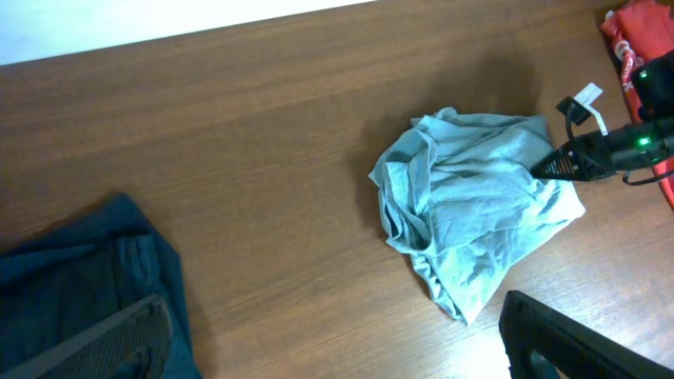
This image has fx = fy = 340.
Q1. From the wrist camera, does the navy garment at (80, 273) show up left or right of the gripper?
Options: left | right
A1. left

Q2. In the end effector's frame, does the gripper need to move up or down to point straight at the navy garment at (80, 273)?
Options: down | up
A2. down

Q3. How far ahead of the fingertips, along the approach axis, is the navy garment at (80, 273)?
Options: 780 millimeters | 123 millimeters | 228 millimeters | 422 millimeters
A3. 228 millimeters

